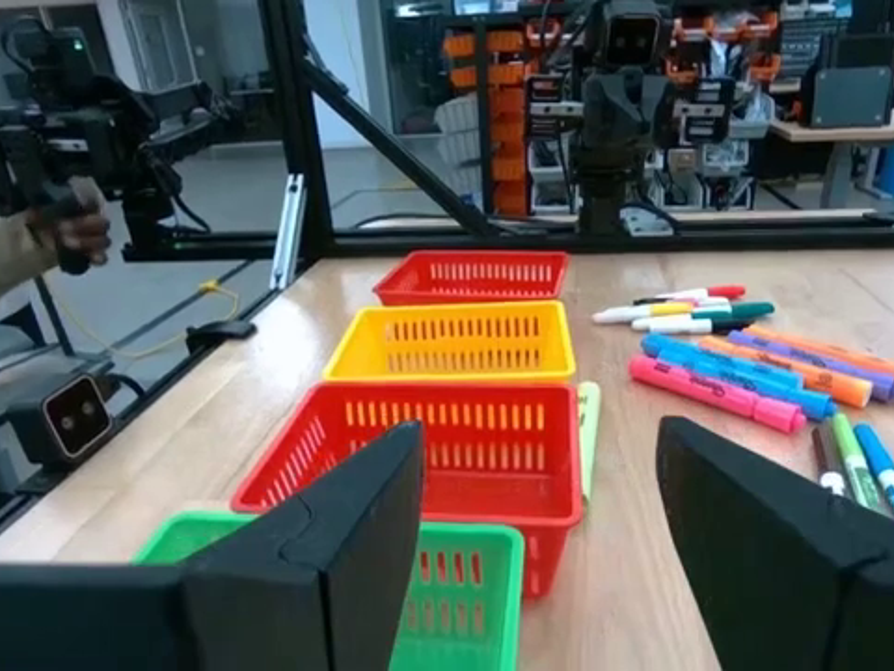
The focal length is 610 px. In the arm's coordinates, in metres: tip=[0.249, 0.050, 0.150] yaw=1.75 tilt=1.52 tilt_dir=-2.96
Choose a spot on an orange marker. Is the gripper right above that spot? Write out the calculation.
Orange marker: at (850, 390)
Going straight down, the gripper lands: below the picture
Error right in the picture: about 0.223 m
Error up in the picture: about 0.255 m
Picture right, in the arm's axes = (cos(yaw), sin(yaw)) = (cos(1.75), sin(1.75)) = (-0.178, 0.984)
Picture up, in the arm's axes = (-sin(yaw), cos(yaw)) = (-0.984, -0.178)
Move = error right * picture right + error up * picture up = 0.223 * (-0.178, 0.984) + 0.255 * (-0.984, -0.178) = (-0.291, 0.174) m
Goal = tip + move = (0.249, 0.050) + (-0.291, 0.174) = (-0.042, 0.224) m
Distance to move = sqrt((-0.291)^2 + 0.174^2) = 0.339 m
Lined up (within 0.02 m)? 0.339 >= 0.02, so no
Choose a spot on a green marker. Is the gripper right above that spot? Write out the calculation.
Green marker: at (844, 435)
Going straight down, the gripper lands: below the picture
Error right in the picture: about 0.193 m
Error up in the picture: about 0.207 m
Picture right, in the arm's axes = (cos(yaw), sin(yaw)) = (cos(1.75), sin(1.75)) = (-0.178, 0.984)
Picture up, in the arm's axes = (-sin(yaw), cos(yaw)) = (-0.984, -0.178)
Move = error right * picture right + error up * picture up = 0.193 * (-0.178, 0.984) + 0.207 * (-0.984, -0.178) = (-0.238, 0.153) m
Goal = tip + move = (0.249, 0.050) + (-0.238, 0.153) = (0.011, 0.203) m
Distance to move = sqrt((-0.238)^2 + 0.153^2) = 0.283 m
Lined up (within 0.02 m)? 0.283 >= 0.02, so no
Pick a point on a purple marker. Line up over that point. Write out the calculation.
Purple marker: at (887, 388)
Going straight down, the gripper lands: below the picture
Error right in the picture: about 0.247 m
Error up in the picture: about 0.253 m
Picture right, in the arm's axes = (cos(yaw), sin(yaw)) = (cos(1.75), sin(1.75)) = (-0.178, 0.984)
Picture up, in the arm's axes = (-sin(yaw), cos(yaw)) = (-0.984, -0.178)
Move = error right * picture right + error up * picture up = 0.247 * (-0.178, 0.984) + 0.253 * (-0.984, -0.178) = (-0.293, 0.198) m
Goal = tip + move = (0.249, 0.050) + (-0.293, 0.198) = (-0.044, 0.248) m
Distance to move = sqrt((-0.293)^2 + 0.198^2) = 0.354 m
Lined up before the move (within 0.02 m)? 0.354 >= 0.02, so no
